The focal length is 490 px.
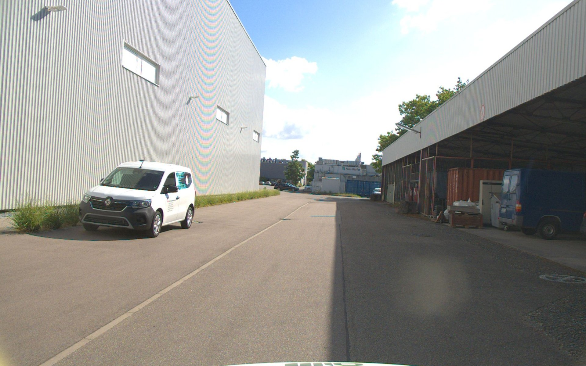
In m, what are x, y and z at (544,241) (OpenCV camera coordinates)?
(7.97, 1.88, 15.89)

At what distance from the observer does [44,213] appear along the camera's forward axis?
11.5 meters

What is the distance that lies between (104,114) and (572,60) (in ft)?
52.2

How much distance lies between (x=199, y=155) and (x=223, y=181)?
7.74 m

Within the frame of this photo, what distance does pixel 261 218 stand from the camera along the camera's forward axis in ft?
70.4

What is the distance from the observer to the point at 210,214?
21.4m

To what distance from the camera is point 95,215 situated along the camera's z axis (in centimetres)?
1101

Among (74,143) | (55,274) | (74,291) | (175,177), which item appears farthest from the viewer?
(74,143)

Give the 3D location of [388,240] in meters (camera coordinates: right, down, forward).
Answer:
(2.65, 1.67, 14.28)

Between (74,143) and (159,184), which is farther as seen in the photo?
(74,143)

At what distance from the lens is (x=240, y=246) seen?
12084mm

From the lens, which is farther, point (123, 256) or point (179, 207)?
point (179, 207)

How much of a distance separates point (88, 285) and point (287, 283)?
9.39 ft

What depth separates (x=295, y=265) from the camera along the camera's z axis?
9418mm

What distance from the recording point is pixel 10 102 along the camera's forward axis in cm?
1369

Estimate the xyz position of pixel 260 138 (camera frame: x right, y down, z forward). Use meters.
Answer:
(-4.35, -4.57, 57.26)

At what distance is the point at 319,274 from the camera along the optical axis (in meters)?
8.58

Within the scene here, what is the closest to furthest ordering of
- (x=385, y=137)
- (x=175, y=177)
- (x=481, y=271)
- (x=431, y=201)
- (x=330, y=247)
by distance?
(x=481, y=271)
(x=330, y=247)
(x=175, y=177)
(x=431, y=201)
(x=385, y=137)

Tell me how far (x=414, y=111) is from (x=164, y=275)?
5890cm

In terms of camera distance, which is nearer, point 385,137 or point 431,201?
point 431,201

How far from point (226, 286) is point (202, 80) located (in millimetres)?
26601

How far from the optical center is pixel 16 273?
7.31 meters

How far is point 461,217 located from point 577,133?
11.0 metres
